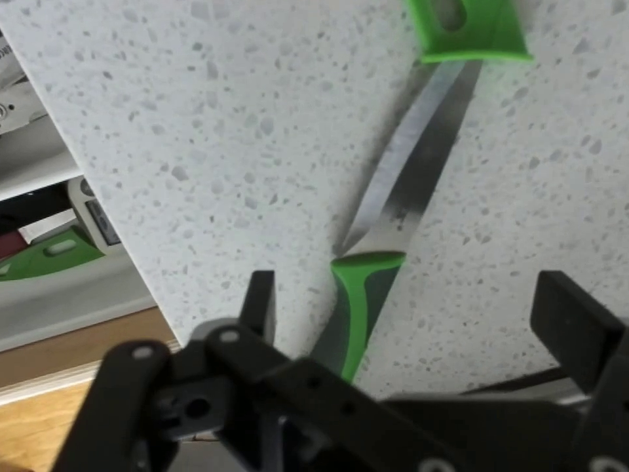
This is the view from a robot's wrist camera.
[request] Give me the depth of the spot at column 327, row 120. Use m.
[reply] about 0.157 metres
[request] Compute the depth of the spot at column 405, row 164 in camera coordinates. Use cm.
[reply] about 15.7 centimetres
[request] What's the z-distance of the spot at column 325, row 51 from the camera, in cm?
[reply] about 14.7 centimetres
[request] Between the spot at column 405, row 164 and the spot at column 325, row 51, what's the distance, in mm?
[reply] about 44 millimetres
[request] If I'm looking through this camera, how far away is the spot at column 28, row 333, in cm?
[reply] about 32.7 centimetres
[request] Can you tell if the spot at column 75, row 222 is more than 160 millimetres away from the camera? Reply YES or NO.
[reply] YES
